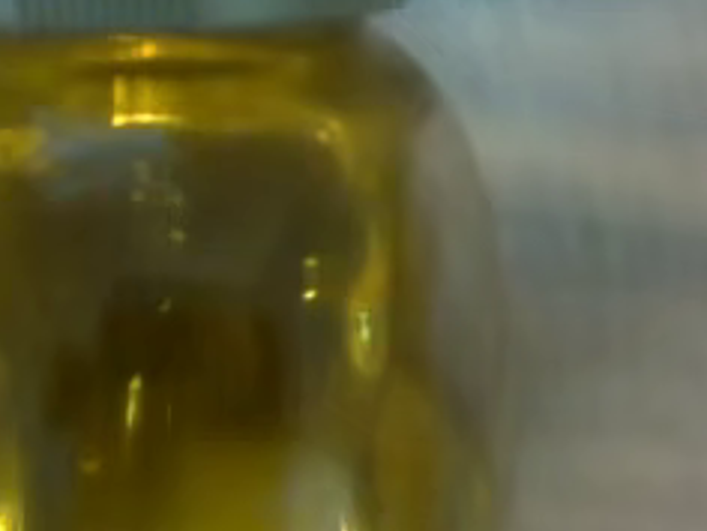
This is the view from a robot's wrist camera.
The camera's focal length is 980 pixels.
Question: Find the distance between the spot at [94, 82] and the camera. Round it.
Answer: 3 inches

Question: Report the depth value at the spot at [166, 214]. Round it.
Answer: 3 inches

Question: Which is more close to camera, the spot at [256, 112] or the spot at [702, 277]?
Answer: The spot at [256, 112]

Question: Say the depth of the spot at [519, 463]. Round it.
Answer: 4 inches

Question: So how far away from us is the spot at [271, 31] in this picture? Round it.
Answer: 3 inches

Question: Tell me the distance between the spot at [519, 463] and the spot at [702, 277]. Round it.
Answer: 1 inch

